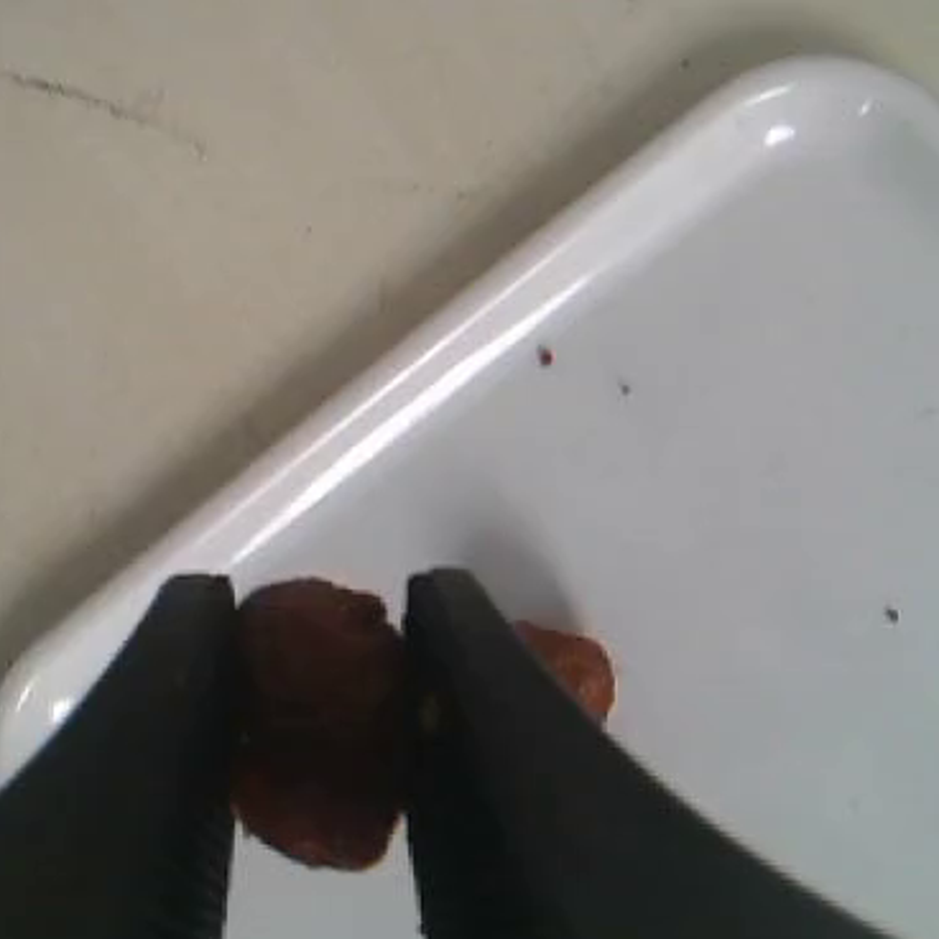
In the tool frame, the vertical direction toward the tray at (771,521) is down.
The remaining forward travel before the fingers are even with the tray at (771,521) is 13.3 cm.
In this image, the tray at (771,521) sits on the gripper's right.
